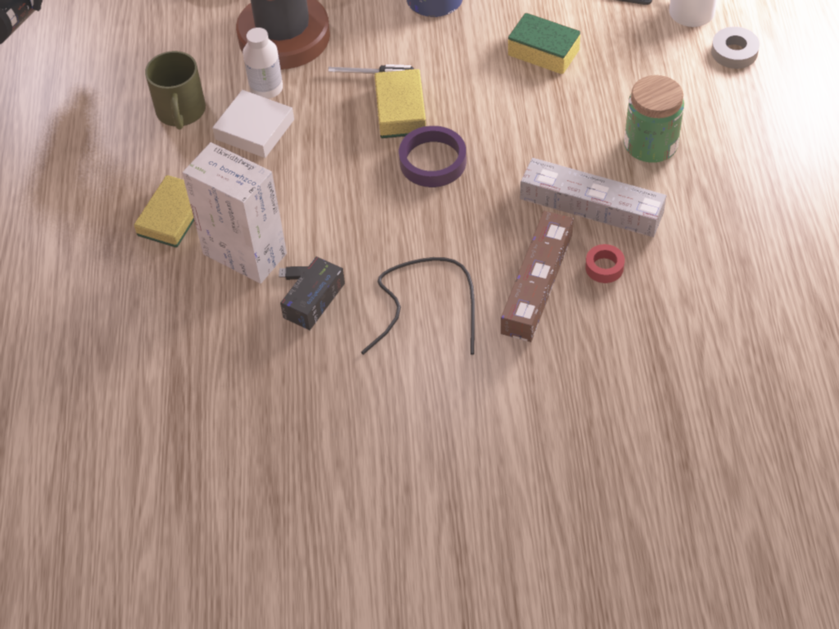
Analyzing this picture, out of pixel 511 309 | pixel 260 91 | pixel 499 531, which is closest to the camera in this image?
pixel 499 531

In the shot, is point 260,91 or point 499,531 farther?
point 260,91

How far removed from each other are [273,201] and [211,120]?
1.012ft

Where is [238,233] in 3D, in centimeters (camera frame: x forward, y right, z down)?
(190.7, -23.5, -10.5)

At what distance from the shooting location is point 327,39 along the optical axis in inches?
87.68

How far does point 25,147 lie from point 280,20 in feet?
1.366

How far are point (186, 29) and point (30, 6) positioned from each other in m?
0.260

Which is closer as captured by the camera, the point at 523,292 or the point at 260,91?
the point at 523,292

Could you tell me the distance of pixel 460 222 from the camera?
6.649 feet

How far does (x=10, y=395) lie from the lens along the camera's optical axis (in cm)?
189.0

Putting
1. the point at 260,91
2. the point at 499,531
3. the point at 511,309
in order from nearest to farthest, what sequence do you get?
the point at 499,531
the point at 511,309
the point at 260,91

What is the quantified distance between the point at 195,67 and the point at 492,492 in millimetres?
778

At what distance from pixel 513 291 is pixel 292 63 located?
0.552m

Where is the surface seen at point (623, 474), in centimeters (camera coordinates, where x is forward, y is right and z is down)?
(178.7, 24.8, 19.5)

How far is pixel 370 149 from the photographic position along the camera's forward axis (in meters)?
2.111

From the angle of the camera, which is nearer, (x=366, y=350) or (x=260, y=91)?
(x=366, y=350)

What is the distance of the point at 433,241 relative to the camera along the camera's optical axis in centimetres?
200.9

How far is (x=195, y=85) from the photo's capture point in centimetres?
211.3

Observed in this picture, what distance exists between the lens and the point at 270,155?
2.113 meters

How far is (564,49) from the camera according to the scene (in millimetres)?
2158

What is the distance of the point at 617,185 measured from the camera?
6.572 feet

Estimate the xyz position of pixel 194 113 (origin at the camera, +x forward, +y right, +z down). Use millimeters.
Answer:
(2145, -329, -294)

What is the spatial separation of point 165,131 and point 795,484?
1.023 metres
